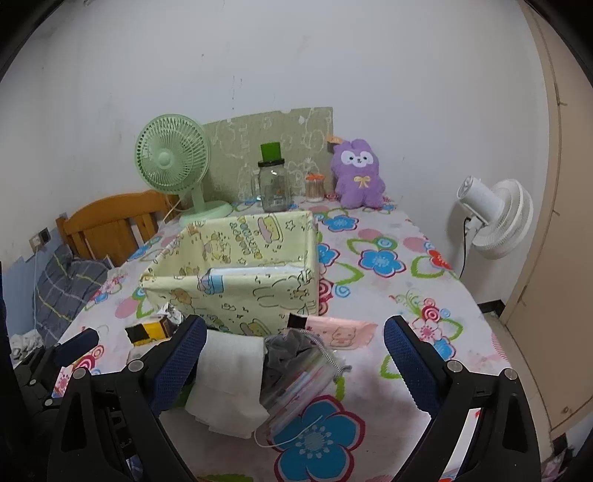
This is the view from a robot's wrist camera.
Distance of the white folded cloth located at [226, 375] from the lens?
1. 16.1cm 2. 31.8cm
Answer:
1
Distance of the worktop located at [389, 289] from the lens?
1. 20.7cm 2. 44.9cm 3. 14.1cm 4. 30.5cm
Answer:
4
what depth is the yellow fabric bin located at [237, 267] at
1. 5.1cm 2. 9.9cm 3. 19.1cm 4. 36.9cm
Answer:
4
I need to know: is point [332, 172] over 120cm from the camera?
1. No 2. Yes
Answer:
1
